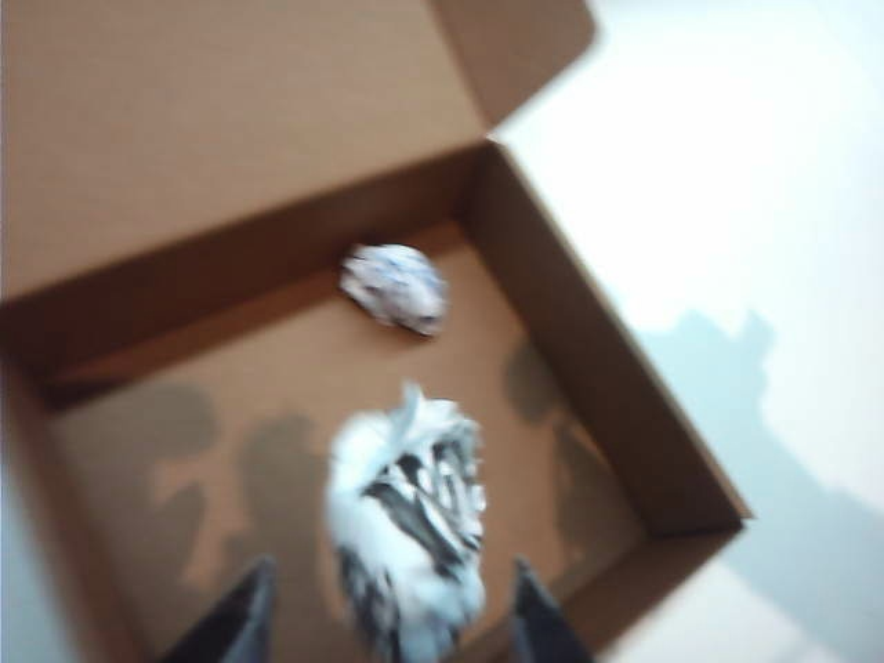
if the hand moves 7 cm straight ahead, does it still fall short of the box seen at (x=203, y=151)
Yes

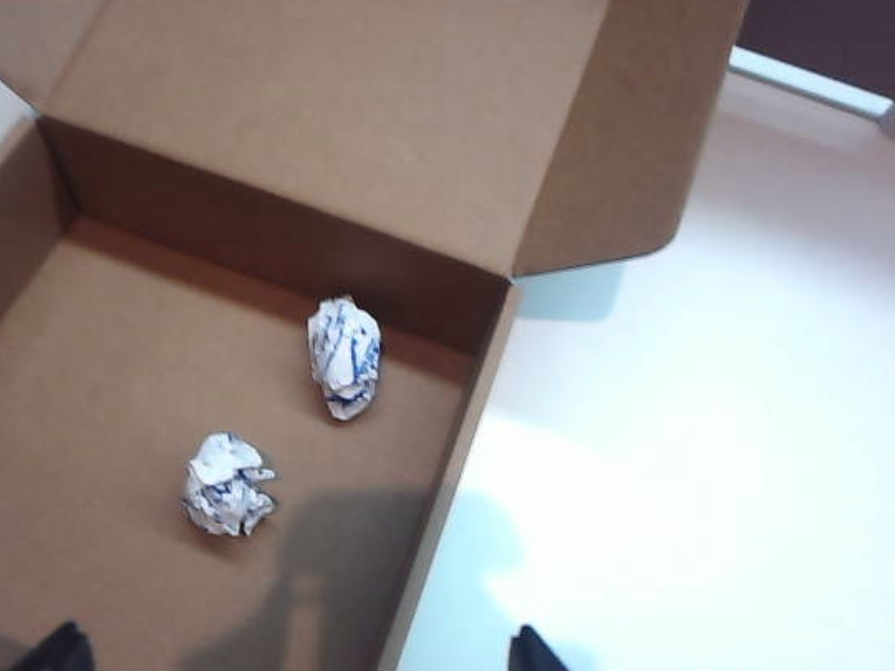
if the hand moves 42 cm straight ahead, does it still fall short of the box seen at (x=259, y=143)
No

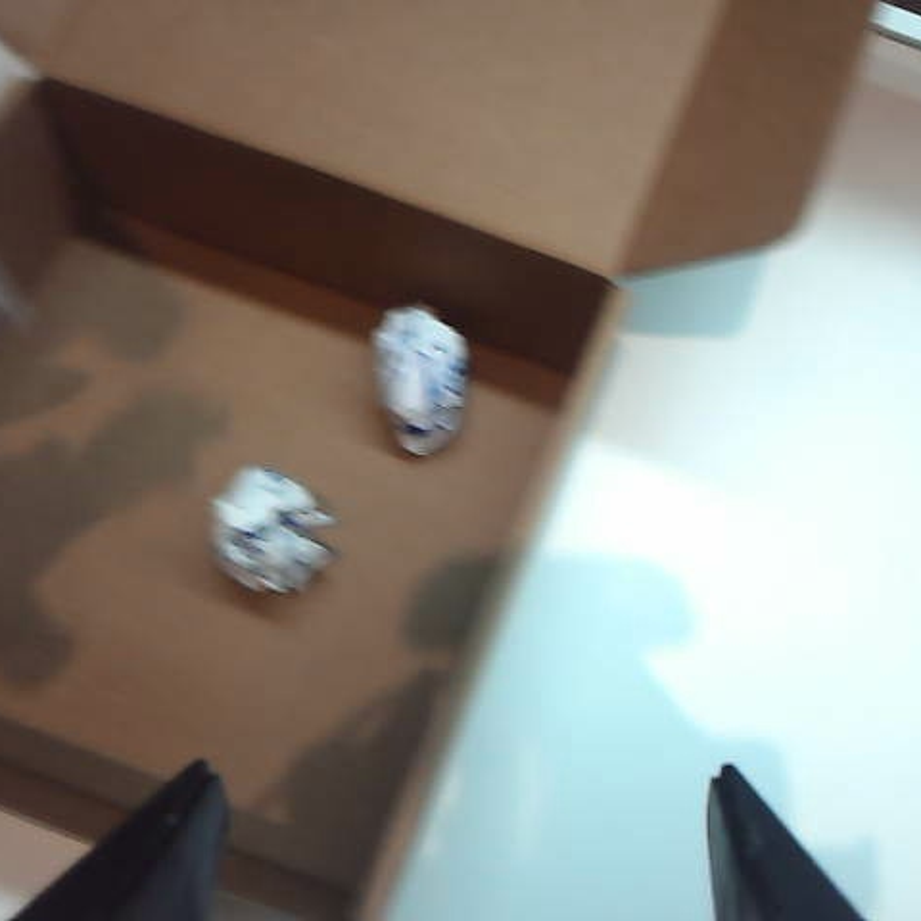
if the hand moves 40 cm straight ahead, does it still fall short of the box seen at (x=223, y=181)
No

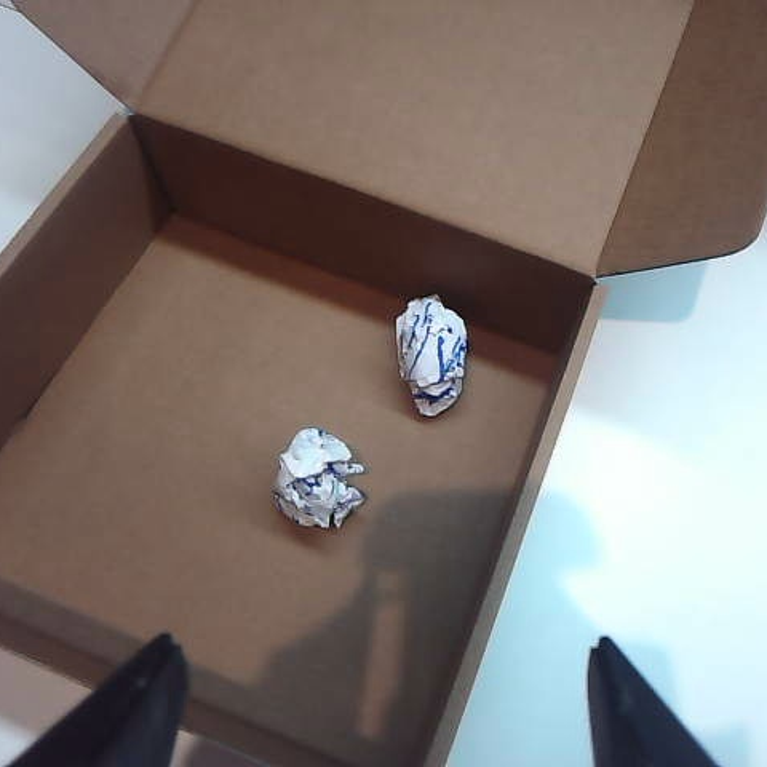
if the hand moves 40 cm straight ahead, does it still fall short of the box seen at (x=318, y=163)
No

